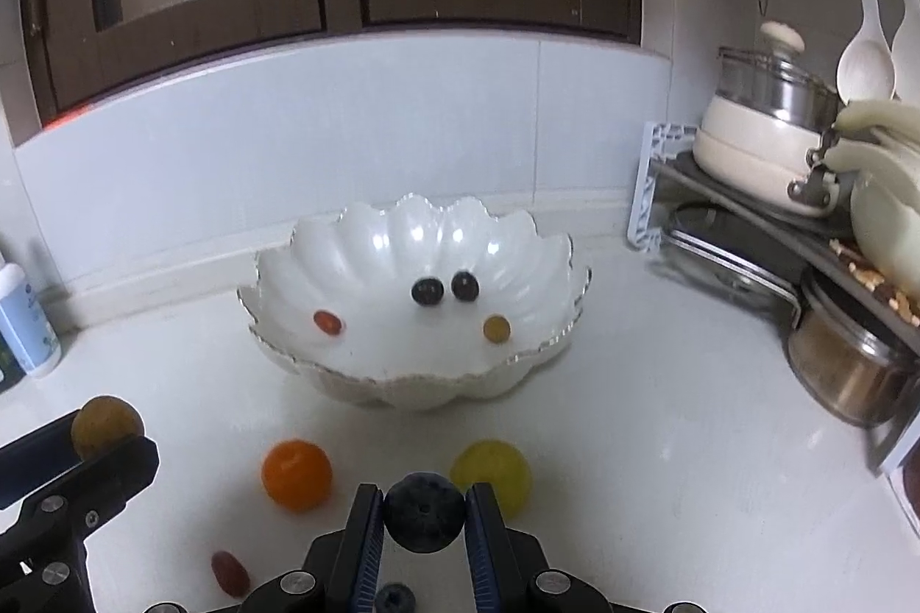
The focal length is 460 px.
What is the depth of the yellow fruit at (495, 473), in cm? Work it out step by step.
Physical size ≈ 4.5 cm
Edge pixels: (463, 451), (528, 495)
Apparent size = √((528 − 463)² + (495 − 451)²) = 78 px
Depth = focal length × physical size / apparent size = 460 × 4.5 / 78 = 26.5 cm
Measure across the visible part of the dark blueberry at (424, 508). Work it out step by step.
Physical size ≈ 2.3 cm
Edge pixels: (424, 472), (424, 553)
Apparent size = 553 − 472 = 81 px
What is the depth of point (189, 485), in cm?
28.9
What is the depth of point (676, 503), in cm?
26.0
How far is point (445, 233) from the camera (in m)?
0.459
